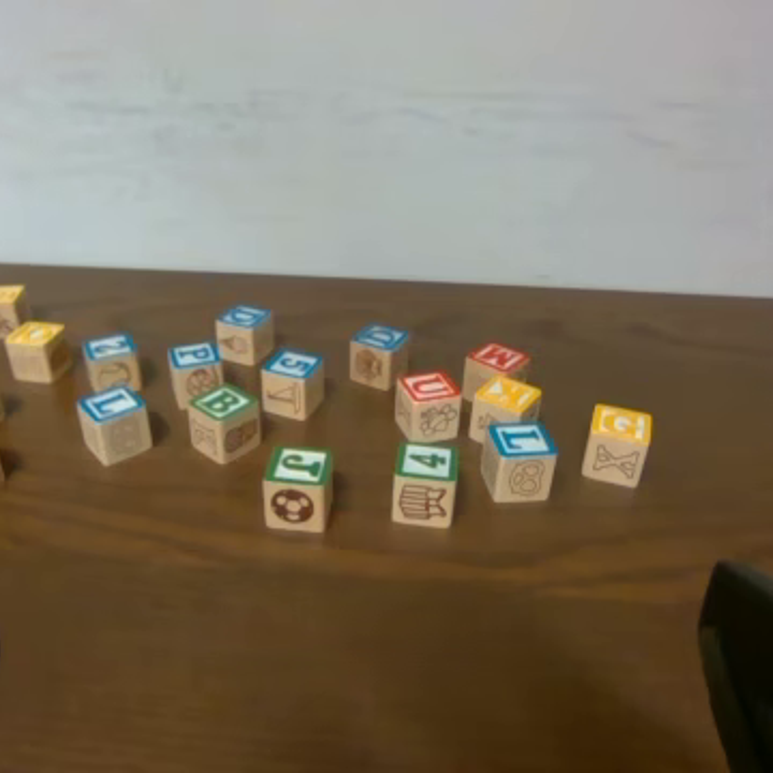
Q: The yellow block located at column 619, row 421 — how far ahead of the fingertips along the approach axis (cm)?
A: Around 26.5 cm forward.
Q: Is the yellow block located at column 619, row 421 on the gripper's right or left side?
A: Right, as far as I can tell.
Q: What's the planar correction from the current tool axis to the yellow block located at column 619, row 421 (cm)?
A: Move 15.5 cm right and 10.5 cm down.
